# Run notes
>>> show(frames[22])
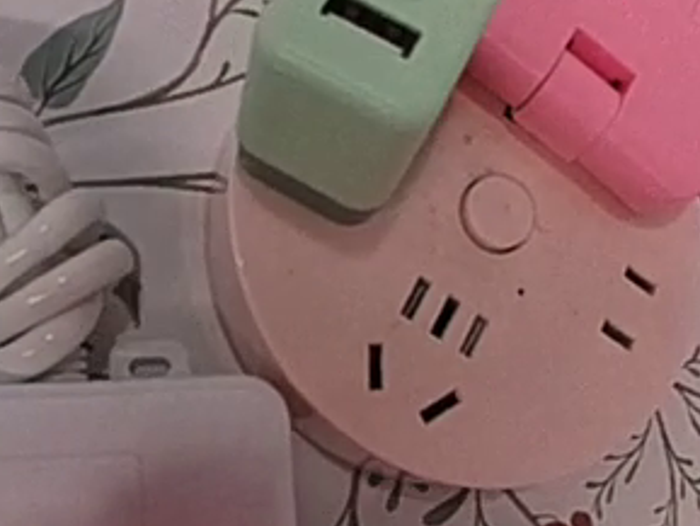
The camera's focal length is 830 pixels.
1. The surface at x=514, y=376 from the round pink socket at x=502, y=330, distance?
approx. 0.9cm
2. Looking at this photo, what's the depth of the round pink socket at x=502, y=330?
approx. 14.8cm
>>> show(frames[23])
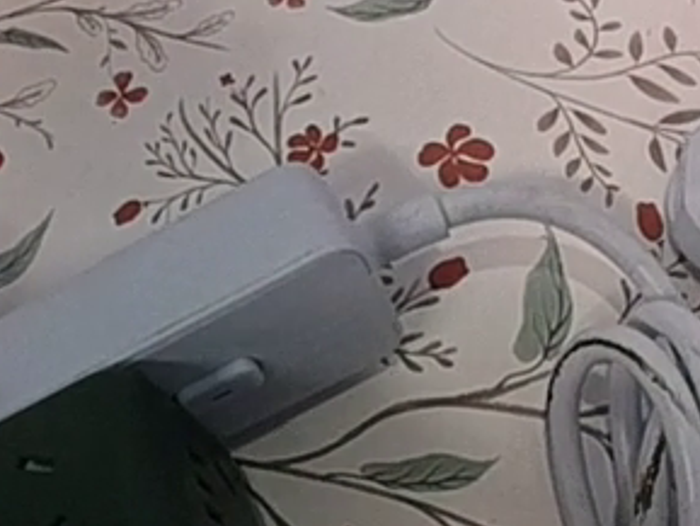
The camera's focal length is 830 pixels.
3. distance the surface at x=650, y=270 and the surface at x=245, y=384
approx. 8.9cm
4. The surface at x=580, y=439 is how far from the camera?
approx. 16.9cm
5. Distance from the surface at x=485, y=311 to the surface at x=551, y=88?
approx. 5.9cm
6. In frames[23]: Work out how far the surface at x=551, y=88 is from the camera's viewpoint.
approx. 19.9cm
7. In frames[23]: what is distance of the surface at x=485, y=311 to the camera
approx. 18.4cm
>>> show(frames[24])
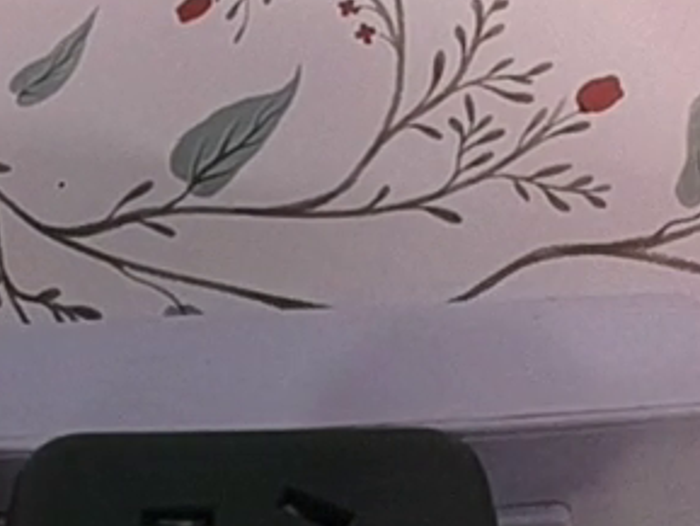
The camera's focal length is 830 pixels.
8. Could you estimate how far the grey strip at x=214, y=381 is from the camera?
approx. 10.8cm
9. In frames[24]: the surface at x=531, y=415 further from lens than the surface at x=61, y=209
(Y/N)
N
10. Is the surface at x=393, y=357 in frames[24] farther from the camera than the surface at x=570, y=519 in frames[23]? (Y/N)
N
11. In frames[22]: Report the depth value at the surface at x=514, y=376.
approx. 14.7cm
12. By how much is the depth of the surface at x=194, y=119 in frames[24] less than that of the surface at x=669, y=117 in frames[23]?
2.8cm
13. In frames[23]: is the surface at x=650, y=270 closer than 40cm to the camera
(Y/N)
Y
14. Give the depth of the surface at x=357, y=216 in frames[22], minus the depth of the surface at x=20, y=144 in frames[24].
-2.9cm
